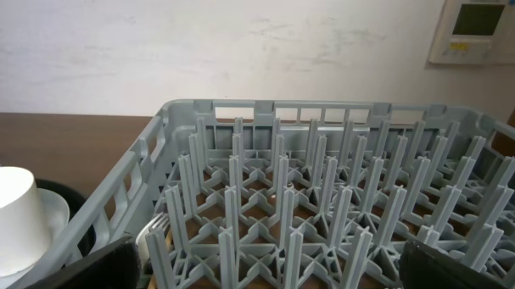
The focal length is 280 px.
> what depth is the cream-white cup at (25,234) at
Answer in a sentence.
I'd estimate 0.250 m.
> How much lateral travel brings the tool tip in line with the cream-white cup at (25,234)? Answer in a sentence.
It's 0.224 m to the left.
